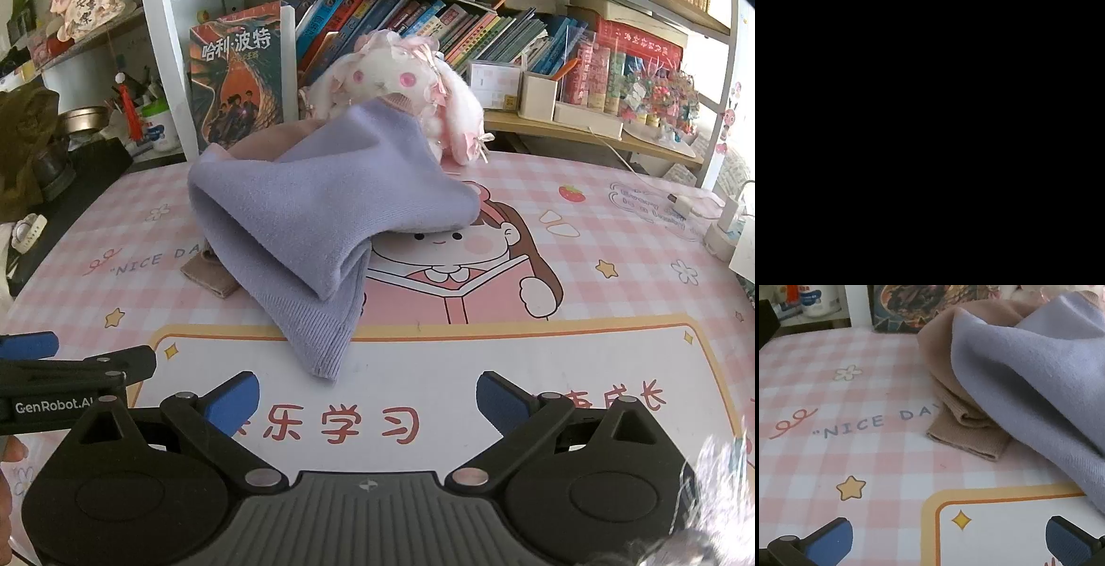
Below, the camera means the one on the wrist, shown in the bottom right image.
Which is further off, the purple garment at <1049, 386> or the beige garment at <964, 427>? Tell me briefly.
The beige garment is deeper.
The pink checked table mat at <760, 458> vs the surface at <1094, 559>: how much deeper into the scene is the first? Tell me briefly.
The pink checked table mat at <760, 458> sits 19.9cm further back.
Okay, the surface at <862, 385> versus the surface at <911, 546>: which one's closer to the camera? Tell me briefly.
The surface at <911, 546>.
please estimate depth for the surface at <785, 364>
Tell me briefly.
41.6cm, roughly.
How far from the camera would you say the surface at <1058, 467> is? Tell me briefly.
24.9cm, roughly.
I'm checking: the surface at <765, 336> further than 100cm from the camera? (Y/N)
N
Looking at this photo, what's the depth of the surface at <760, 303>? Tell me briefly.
Roughly 48.2cm.
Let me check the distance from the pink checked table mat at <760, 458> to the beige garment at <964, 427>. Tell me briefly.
Best guess: 21.1cm.
